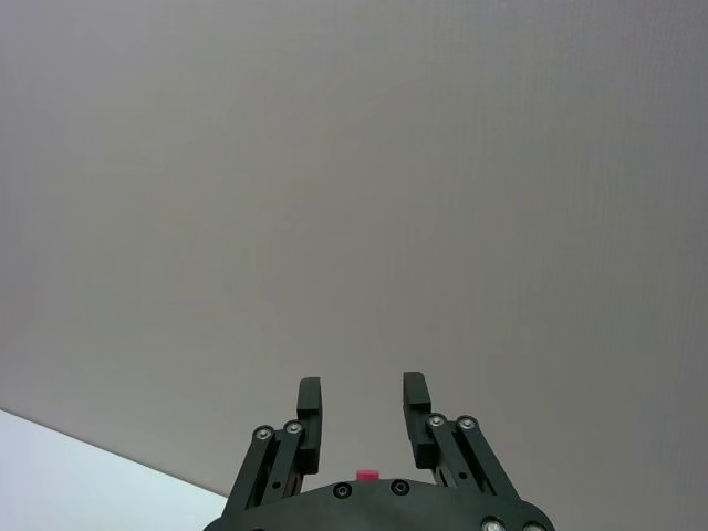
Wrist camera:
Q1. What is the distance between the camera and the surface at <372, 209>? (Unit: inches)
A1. ~11.5 inches

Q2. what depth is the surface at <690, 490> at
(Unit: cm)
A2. ~24.6 centimetres

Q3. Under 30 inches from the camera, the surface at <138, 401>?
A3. Yes

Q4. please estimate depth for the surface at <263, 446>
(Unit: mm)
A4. ~139 millimetres

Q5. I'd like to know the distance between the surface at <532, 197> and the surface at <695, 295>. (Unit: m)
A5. ~0.096 metres

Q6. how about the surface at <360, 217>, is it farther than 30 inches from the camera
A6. No

